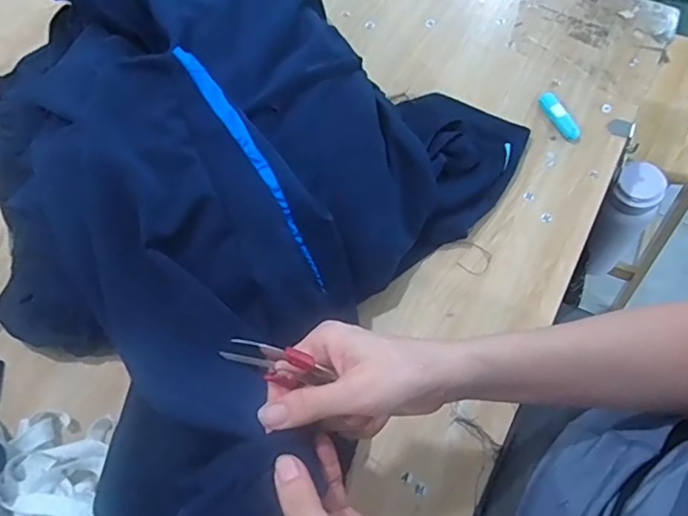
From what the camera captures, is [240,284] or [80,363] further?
[80,363]

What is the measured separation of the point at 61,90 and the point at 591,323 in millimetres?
480

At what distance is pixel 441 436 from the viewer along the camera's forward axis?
0.509 meters

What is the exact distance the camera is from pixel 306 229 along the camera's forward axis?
19.32 inches

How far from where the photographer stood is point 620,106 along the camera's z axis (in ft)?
2.041

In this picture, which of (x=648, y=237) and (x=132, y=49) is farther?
(x=648, y=237)

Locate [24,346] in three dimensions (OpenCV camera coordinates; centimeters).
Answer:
(-32.2, 9.0, 57.7)

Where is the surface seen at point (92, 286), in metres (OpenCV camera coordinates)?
(-0.202, 0.023, 0.457)

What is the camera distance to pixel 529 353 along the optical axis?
0.342 metres

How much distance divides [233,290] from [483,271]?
25.9cm

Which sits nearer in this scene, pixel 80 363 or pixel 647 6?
pixel 80 363

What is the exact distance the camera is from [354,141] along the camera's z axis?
53.3 centimetres

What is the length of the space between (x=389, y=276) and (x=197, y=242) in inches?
7.46

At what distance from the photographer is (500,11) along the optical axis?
0.701 m

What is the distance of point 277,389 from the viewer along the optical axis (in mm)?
339

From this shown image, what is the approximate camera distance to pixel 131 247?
0.455m

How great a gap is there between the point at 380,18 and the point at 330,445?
1.863ft

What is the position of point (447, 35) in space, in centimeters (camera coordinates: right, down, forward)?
(13.1, -28.0, 68.9)

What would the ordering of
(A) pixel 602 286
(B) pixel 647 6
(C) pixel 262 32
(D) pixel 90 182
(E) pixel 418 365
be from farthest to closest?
(A) pixel 602 286 → (B) pixel 647 6 → (C) pixel 262 32 → (D) pixel 90 182 → (E) pixel 418 365

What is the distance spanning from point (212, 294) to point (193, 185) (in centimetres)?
9.3

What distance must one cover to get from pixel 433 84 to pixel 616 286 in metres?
0.839

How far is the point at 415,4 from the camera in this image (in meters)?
0.722

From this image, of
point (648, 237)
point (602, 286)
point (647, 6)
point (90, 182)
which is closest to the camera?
point (90, 182)
